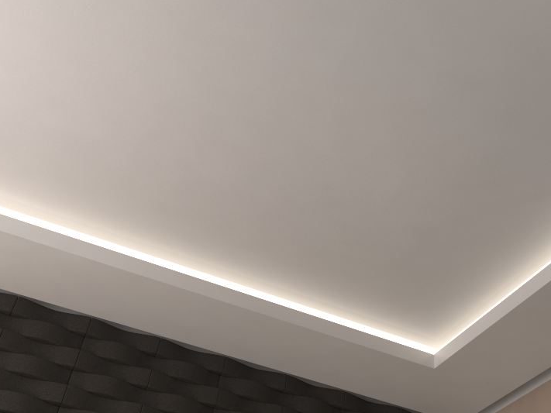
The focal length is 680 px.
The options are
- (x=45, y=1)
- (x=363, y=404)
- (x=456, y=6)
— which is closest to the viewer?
(x=456, y=6)

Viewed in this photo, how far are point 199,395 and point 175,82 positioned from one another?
6.43ft

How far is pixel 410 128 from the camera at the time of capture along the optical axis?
9.31 feet

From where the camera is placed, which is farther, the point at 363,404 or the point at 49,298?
the point at 363,404

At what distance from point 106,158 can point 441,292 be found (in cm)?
190

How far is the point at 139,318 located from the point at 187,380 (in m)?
0.45

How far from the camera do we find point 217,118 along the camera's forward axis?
2.94 meters

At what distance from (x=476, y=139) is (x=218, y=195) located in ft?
4.12

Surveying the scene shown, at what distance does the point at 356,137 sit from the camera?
9.57ft

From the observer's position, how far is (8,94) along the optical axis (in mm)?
2989

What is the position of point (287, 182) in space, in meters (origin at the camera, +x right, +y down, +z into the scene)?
(0.06, -0.11, 3.19)

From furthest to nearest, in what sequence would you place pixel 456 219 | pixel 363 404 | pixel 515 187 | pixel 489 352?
pixel 363 404 > pixel 489 352 > pixel 456 219 > pixel 515 187

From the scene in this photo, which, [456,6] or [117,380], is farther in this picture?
[117,380]

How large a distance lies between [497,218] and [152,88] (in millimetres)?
1702

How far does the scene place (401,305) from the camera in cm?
387

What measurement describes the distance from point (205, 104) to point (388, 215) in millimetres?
1041

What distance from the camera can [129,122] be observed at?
9.92 ft

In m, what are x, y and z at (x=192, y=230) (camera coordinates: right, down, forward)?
(-0.42, 0.12, 3.57)

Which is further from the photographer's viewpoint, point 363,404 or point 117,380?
point 363,404

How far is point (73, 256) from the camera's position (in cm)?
354

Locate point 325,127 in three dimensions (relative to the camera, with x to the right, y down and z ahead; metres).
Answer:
(0.22, -0.34, 2.90)

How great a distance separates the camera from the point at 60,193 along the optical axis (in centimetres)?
346

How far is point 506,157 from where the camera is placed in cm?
289
